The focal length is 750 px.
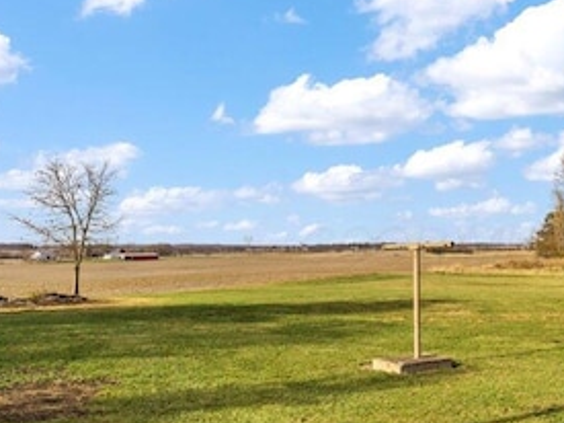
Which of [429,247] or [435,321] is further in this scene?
[435,321]

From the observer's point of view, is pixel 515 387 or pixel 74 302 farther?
pixel 74 302

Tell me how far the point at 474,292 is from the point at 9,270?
58847mm

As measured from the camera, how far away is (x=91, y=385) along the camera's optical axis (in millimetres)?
10836

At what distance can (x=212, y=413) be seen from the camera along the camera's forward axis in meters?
8.52

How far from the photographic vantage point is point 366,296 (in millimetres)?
27301

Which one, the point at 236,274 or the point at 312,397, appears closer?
the point at 312,397

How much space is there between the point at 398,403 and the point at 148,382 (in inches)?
148

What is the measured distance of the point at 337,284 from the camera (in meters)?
37.2

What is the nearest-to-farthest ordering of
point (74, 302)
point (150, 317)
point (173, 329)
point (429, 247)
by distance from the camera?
point (429, 247) < point (173, 329) < point (150, 317) < point (74, 302)

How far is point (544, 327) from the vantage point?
16642 mm

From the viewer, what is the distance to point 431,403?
861 centimetres

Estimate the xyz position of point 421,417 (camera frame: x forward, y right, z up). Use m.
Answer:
(7.89, 1.50, -2.24)

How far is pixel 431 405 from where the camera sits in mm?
8500

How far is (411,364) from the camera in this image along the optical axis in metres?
11.0

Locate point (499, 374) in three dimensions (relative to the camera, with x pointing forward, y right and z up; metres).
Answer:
(10.47, 3.16, -2.39)

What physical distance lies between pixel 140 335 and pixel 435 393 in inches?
341

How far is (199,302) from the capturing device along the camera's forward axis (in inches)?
1001

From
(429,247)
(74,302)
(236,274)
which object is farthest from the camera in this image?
(236,274)

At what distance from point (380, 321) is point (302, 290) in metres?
13.3

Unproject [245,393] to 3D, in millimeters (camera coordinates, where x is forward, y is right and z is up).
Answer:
(9697, -441, -2321)

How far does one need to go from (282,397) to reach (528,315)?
12.3 meters

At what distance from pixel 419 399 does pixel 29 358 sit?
747 cm
